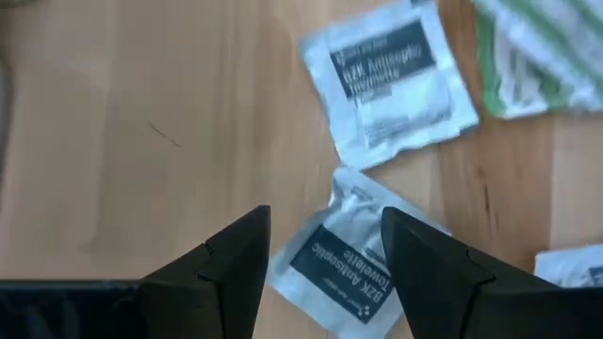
**Question:** Check: the green-striped strip seen at (537, 56) nearer than 6 cm to camera?
a. Yes
b. No
**Answer:** b.

**Question:** Depth check: which is nearer the camera, the point at (542, 316) or the point at (460, 59)?
a. the point at (542, 316)
b. the point at (460, 59)
**Answer:** a.

**Question:** How far back from the lens is the white towelette sachet seen at (350, 262)?
a. 23 cm
b. 49 cm
c. 11 cm
d. 101 cm
**Answer:** c.

